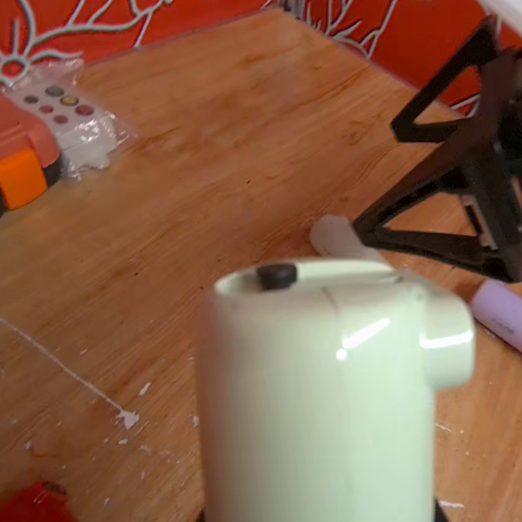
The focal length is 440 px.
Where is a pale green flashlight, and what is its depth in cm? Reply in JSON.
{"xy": [318, 430], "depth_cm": 5.7}
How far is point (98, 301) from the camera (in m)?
0.338
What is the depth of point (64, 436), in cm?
27.6
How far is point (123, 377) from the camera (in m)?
0.306
